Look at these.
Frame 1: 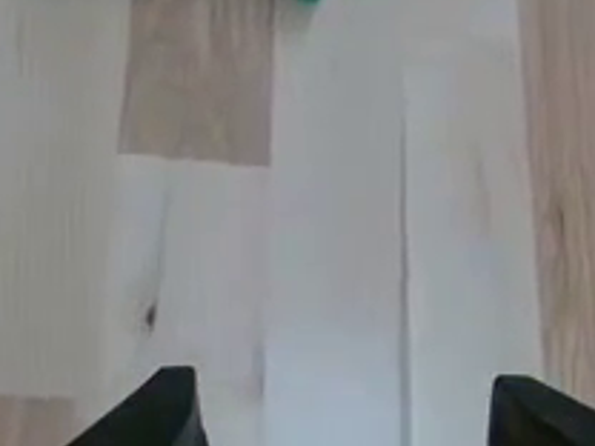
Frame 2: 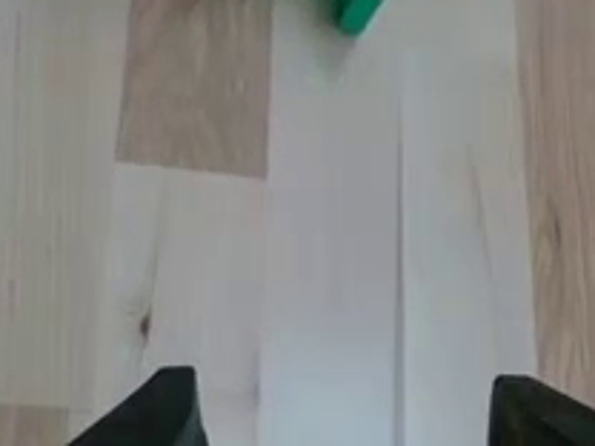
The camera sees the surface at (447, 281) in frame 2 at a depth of 0.288 m.
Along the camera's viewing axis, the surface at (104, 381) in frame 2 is 0.251 m out.
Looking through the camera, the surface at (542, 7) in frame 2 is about 0.334 m away.
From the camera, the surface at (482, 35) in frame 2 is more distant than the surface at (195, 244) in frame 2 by 0.052 m.
